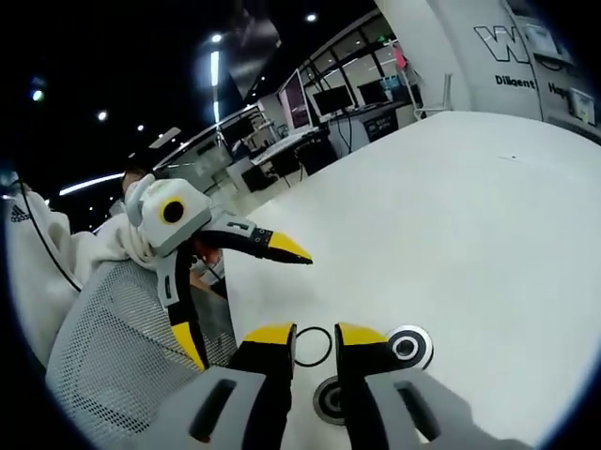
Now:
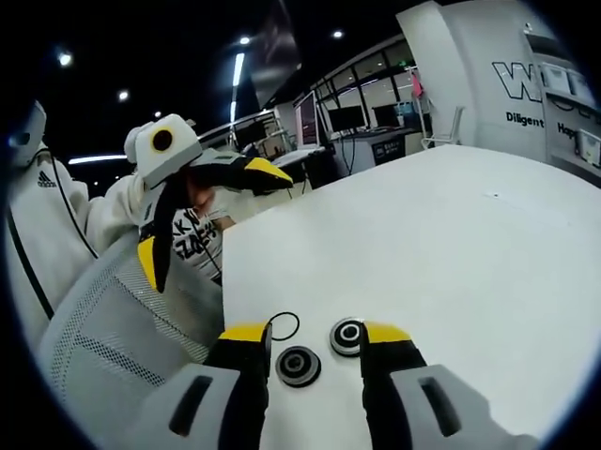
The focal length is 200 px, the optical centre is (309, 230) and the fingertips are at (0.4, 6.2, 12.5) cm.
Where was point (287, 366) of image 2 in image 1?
[329, 403]
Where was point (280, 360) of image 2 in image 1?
[318, 395]
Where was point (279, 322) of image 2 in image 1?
[308, 340]
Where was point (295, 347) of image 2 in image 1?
[334, 377]
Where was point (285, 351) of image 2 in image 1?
[324, 383]
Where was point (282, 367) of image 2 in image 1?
[321, 403]
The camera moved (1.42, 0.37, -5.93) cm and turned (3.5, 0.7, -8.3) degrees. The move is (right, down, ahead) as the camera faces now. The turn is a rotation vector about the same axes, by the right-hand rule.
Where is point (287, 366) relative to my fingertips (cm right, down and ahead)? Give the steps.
Match in image 1: (329, 403)
Lens distortion: too large to triangulate
Depth ≈ 15.2 cm
Right of the camera ≈ -2.0 cm
Down from the camera ≈ 12.4 cm
Offset = (right, down, depth) − fingertips = (-2.0, 12.4, 15.2) − (0.4, 6.2, 12.5) = (-2.4, 6.2, 2.7) cm
Is that point where the fingertips would close? no
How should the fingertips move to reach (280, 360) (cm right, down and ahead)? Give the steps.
Match in image 1: (318, 395)
Lens distortion: too large to triangulate
Depth ≈ 15.9 cm
Right of the camera ≈ -2.8 cm
Down from the camera ≈ 12.3 cm
Offset = (right, down, depth) − fingertips = (-2.8, 12.3, 15.9) − (0.4, 6.2, 12.5) = (-3.2, 6.1, 3.4) cm
Is that point where the fingertips would close? no
